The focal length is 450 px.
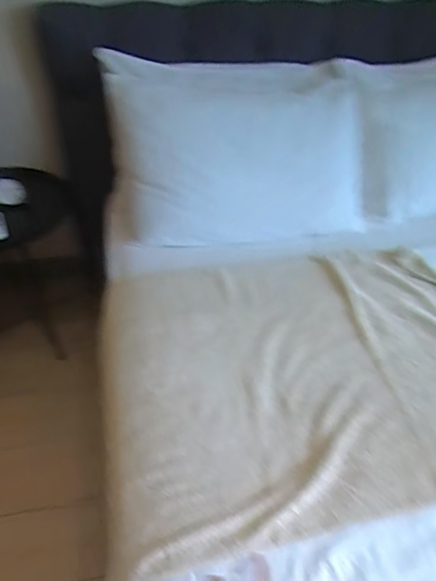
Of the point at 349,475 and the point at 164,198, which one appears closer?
the point at 349,475

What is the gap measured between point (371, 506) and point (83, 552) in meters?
0.736

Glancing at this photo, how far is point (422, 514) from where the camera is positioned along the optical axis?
75.1 centimetres

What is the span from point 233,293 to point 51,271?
78.2cm

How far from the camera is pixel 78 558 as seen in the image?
1091mm

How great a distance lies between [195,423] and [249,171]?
685 mm

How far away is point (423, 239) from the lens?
1.317 metres

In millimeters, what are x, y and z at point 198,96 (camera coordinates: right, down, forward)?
(-56, -551, 1266)

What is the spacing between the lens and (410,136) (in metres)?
1.332

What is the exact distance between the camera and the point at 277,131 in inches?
50.57

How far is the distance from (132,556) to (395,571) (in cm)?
41.1

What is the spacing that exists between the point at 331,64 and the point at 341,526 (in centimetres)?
123.3

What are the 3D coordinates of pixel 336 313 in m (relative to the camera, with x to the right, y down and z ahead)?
(0.280, 0.055, 1.056)

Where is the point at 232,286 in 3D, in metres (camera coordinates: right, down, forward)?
(0.035, -0.009, 1.098)

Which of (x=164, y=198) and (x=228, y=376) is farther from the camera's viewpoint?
(x=164, y=198)

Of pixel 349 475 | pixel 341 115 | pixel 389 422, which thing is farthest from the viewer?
pixel 341 115

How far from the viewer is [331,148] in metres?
1.332

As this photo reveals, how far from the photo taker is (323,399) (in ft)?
3.002

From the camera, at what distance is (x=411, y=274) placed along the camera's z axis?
1196 mm

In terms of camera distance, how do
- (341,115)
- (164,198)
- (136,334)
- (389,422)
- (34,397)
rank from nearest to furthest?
(389,422) → (136,334) → (164,198) → (341,115) → (34,397)

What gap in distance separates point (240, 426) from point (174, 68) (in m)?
0.918

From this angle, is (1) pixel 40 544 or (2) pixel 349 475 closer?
(2) pixel 349 475

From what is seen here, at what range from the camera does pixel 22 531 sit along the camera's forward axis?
1147 mm
